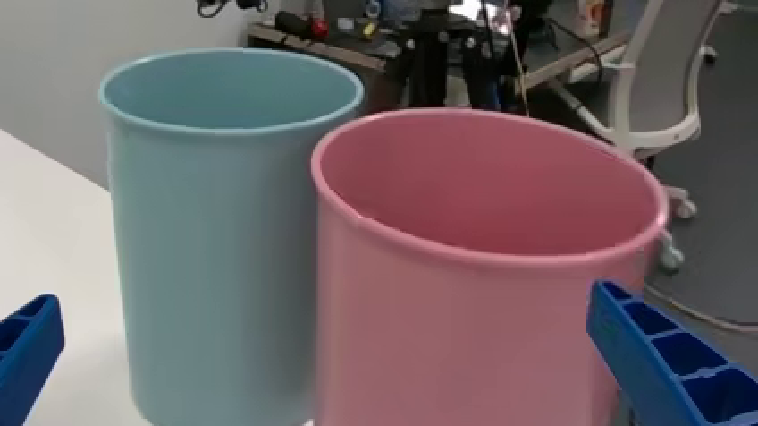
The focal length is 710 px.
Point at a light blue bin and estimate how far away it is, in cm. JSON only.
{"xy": [222, 249], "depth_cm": 39.4}
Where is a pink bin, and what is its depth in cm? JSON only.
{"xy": [465, 373], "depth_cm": 28.2}
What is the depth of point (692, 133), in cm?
229.2
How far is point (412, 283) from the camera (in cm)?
27.6
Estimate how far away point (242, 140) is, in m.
0.368
